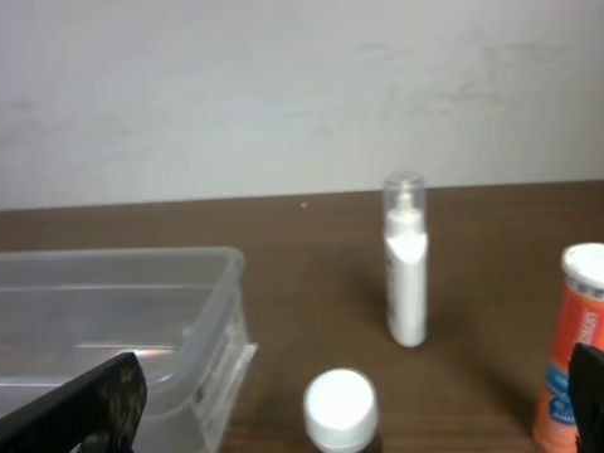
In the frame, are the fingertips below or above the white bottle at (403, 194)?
Below.
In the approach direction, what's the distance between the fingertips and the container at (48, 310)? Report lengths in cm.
22.7 centimetres.
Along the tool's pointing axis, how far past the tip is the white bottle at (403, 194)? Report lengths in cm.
21.0 centimetres.
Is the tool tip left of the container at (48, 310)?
No.
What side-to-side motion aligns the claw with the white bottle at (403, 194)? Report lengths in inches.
1.8 inches right.
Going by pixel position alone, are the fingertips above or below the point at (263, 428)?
Above.
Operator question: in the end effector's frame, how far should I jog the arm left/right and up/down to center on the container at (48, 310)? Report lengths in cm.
26.5 centimetres left, 15.1 centimetres down.
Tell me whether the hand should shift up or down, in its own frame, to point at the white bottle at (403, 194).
Down.
